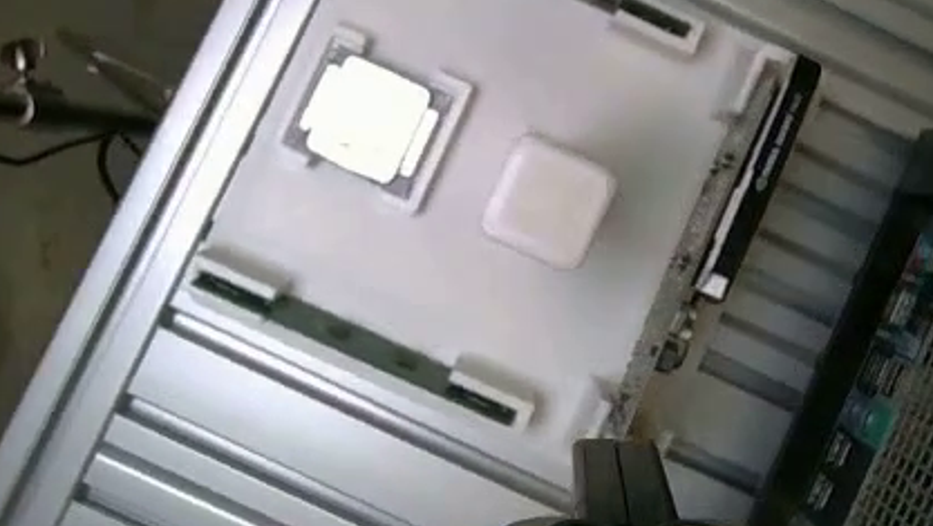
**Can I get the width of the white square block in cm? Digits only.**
2.8

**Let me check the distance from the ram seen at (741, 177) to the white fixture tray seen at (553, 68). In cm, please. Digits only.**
10.5

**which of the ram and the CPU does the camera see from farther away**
CPU

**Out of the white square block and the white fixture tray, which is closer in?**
white square block

